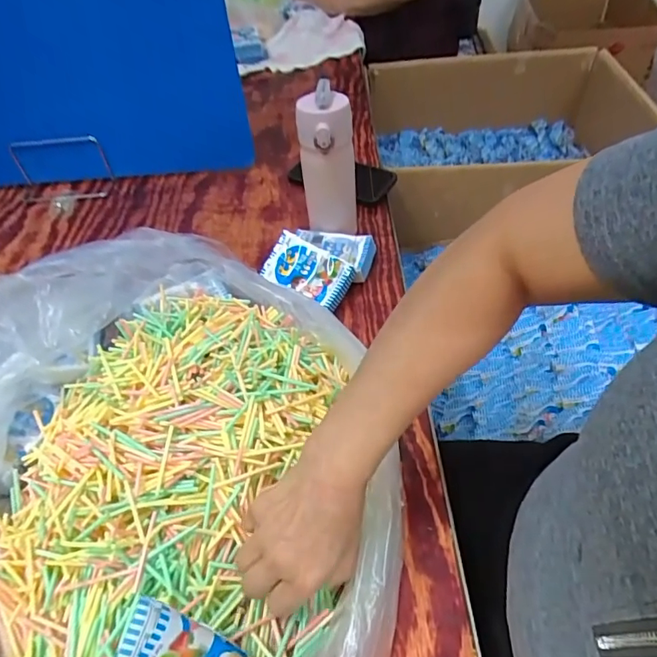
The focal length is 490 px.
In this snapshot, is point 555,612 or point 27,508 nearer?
point 555,612

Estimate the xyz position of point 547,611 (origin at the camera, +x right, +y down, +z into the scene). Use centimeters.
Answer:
(13.9, 18.0, 31.4)

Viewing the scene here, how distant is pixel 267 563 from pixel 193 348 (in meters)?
0.23

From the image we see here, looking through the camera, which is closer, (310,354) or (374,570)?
(374,570)

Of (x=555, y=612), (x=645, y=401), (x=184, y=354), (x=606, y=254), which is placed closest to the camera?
(x=645, y=401)

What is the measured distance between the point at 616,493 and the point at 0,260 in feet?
2.75

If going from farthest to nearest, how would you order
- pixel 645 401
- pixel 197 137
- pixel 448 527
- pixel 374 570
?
pixel 197 137
pixel 448 527
pixel 374 570
pixel 645 401

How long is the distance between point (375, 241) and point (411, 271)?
0.30 m

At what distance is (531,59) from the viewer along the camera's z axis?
123.7 centimetres

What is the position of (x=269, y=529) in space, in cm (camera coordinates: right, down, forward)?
(-4.4, 14.9, 36.6)

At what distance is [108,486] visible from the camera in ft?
1.43

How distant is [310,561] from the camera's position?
0.35 metres

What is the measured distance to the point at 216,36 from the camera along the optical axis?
0.76 meters

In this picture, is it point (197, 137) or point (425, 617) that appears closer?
point (425, 617)

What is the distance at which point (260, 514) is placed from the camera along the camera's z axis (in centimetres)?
37.4

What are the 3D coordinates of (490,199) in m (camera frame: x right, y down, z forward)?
(0.304, -0.243, 0.926)

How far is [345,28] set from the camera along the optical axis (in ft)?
4.54

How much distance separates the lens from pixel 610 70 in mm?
1067

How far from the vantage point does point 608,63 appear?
3.486 ft

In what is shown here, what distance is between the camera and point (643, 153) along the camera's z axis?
0.807 feet

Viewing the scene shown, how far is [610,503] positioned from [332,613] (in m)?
0.25

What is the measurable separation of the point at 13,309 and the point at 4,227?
0.41m

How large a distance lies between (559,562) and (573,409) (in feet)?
1.42
